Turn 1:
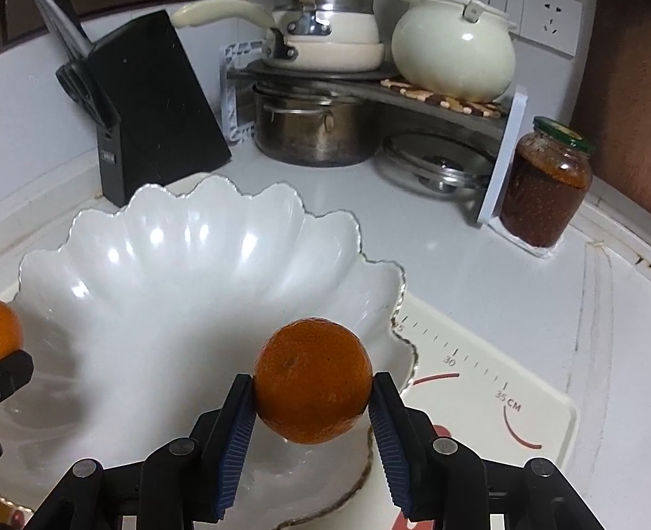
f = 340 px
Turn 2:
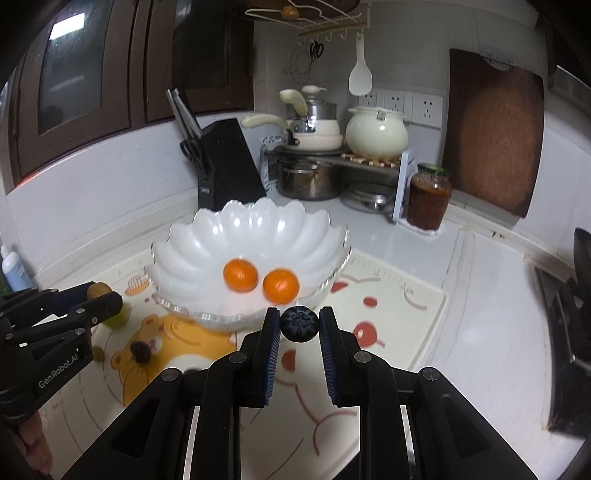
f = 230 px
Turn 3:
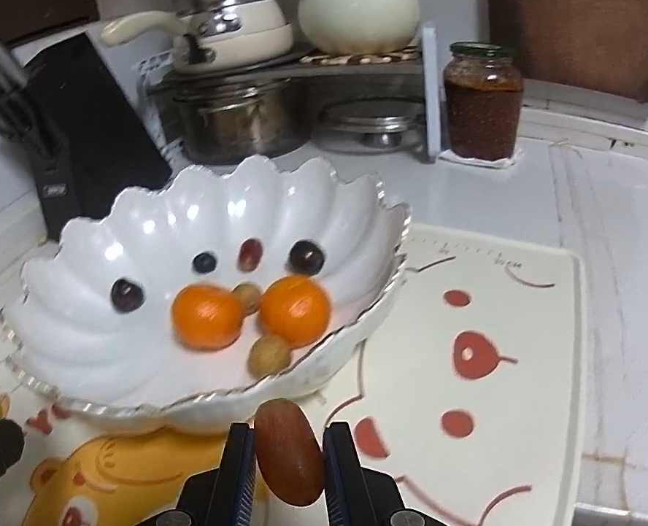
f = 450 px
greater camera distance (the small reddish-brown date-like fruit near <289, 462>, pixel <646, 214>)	Pixel <646, 214>
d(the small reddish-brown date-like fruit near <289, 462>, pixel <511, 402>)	18.6 centimetres
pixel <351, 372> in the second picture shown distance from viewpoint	7.1 centimetres
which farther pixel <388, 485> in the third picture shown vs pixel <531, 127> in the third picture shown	Pixel <531, 127> in the third picture shown
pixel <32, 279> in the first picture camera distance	19.1 centimetres
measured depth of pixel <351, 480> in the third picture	8.5 centimetres
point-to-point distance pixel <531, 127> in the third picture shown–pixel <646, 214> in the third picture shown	25.6 centimetres
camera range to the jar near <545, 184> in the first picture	31.2 centimetres
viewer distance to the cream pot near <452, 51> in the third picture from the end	30.7 centimetres
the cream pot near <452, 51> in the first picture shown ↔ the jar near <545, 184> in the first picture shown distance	17.9 centimetres
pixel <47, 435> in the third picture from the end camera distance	13.9 centimetres
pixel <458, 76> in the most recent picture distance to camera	49.9 centimetres
